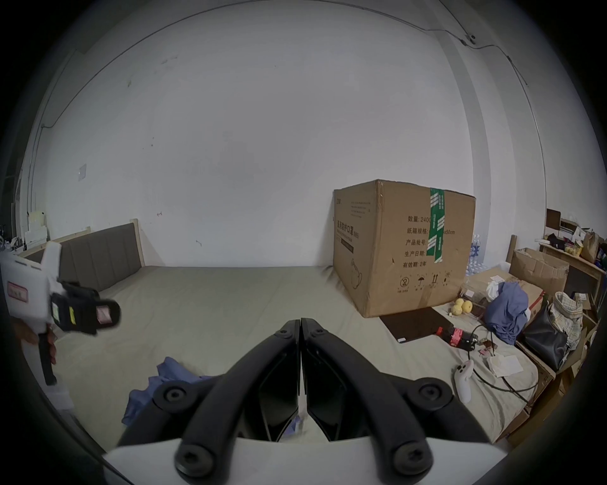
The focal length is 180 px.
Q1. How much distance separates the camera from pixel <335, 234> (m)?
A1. around 1.121 metres

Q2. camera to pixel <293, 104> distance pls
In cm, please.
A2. around 95.6 centimetres

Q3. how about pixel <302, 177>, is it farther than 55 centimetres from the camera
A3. yes

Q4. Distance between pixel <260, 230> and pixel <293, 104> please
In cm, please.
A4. around 88.0 centimetres

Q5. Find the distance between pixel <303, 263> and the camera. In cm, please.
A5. around 120.7 centimetres

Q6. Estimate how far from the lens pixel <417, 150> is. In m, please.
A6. around 1.060 metres

